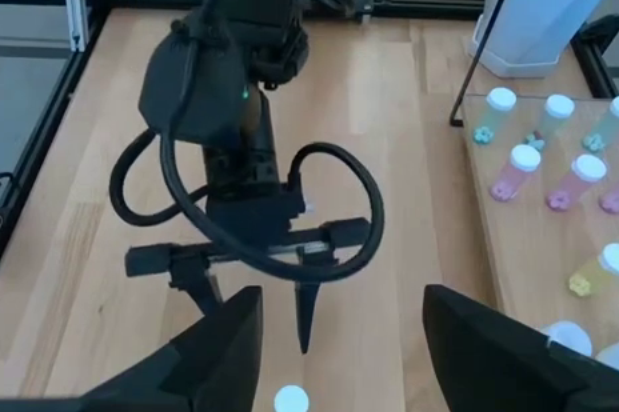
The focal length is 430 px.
Query: Would the small yellowish medicine bottle near (x=612, y=266) be left of centre in a horizontally flipped copy of this image?
Result: yes
Query: Gripper yanks the small yellowish medicine bottle near (x=612, y=266) sideways, camera view: which way does it go, left or right?
Result: left
